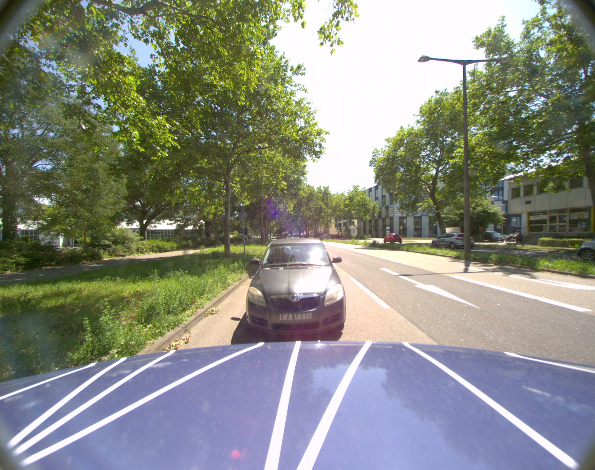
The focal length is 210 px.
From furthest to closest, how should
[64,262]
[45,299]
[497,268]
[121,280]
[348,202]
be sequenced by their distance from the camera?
1. [348,202]
2. [64,262]
3. [497,268]
4. [121,280]
5. [45,299]

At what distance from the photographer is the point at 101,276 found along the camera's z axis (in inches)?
307

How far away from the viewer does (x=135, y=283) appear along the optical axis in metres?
6.48

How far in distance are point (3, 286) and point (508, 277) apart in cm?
1738

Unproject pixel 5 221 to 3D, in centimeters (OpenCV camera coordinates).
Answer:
(-1631, -89, 1161)

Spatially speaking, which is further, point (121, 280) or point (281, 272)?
point (121, 280)

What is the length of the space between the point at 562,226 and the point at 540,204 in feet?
12.0

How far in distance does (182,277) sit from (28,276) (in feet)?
23.6

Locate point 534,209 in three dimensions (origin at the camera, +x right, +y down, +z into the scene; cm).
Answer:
(2863, -341, 2539)

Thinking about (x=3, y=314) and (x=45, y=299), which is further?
(x=45, y=299)

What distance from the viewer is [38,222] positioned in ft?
50.7

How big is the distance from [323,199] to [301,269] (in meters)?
53.8

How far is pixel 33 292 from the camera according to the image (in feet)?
18.6

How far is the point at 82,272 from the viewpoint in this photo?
31.4 feet

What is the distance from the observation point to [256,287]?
3.27 meters

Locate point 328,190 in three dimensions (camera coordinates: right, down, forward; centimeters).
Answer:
(786, -1214, 5471)

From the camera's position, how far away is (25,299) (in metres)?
5.19

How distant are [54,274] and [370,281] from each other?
1330 cm

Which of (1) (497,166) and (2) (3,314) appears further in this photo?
(1) (497,166)

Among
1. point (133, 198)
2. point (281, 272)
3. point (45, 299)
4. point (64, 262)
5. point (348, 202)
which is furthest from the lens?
point (348, 202)

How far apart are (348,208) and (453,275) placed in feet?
183

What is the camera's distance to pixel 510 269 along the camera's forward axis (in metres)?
8.71

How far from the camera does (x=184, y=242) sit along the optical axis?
74.1 ft
